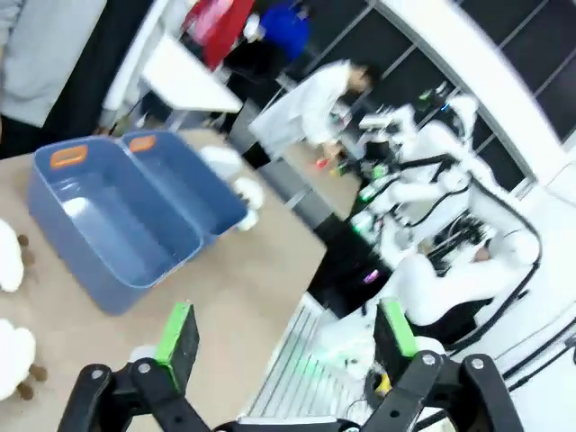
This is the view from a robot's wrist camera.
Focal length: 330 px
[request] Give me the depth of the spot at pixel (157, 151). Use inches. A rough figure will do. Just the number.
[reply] 29
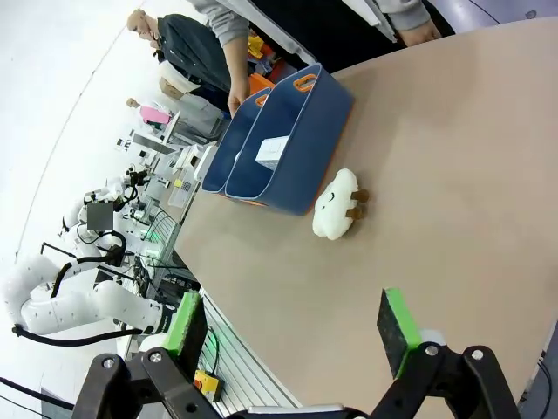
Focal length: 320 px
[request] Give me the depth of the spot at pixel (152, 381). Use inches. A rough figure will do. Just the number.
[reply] 3
